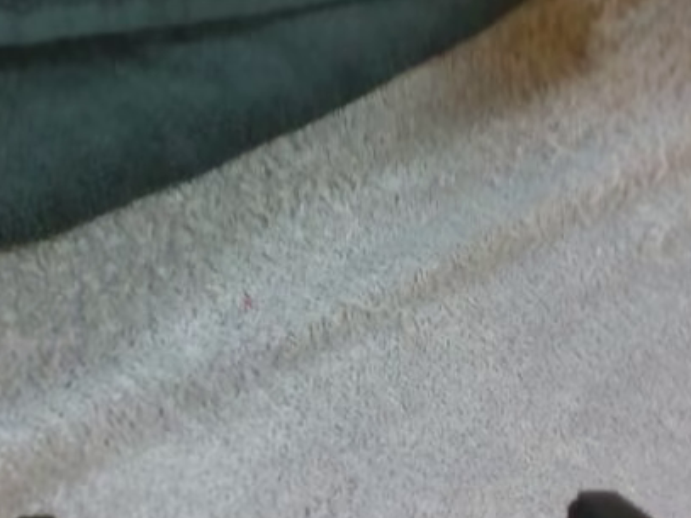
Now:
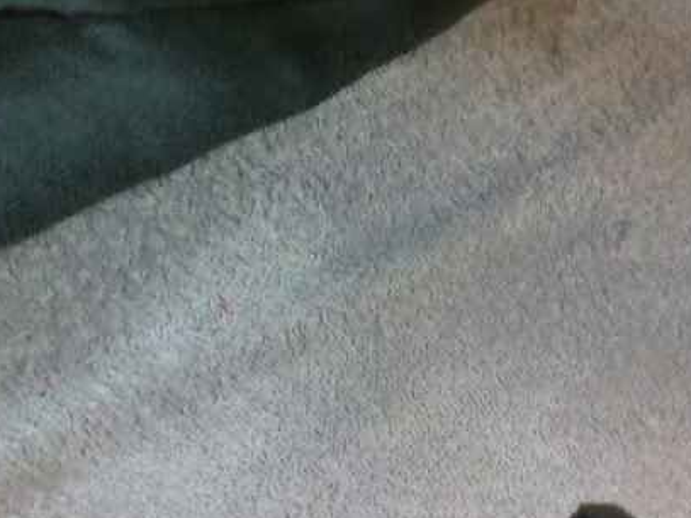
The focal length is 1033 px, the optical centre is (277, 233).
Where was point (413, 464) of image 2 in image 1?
[433, 462]
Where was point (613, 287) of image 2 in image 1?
[635, 289]
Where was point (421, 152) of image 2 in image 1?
[447, 153]
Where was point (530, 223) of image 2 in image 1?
[554, 223]
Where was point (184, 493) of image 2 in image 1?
[205, 485]
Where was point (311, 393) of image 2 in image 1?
[332, 388]
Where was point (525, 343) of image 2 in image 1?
[546, 344]
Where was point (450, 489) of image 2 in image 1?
[469, 488]
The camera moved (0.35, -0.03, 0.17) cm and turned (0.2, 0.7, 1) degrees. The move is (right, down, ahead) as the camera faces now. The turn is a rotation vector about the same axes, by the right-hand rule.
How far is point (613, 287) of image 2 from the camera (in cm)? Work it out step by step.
Same point in image 1: (635, 289)
Lens distortion: small
Without the rotation = (635, 289) rotated by (-0.2, -0.7, -1) degrees = (622, 286)
Parallax in x = 622 − 613 = 9 px, too small to triangulate
Estimated depth ≈ 36.8 cm
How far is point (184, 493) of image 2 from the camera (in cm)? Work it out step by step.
Same point in image 1: (205, 485)
Lens distortion: small
Without the rotation = (205, 485) rotated by (-0.2, -0.7, -1) degrees = (197, 490)
Parallax in x = 197 − 184 = 13 px
Pixels from centre = 197 − 277 = -80 px
Depth = (focal length × move right − pixels from centre × move ahead) ÷ parallax = (1033 × 0.35 − (-80) × 0.17) ÷ 13 = (361.55 − (-13.6)) ÷ 13 = 375.15 ÷ 13 = 28.9 cm
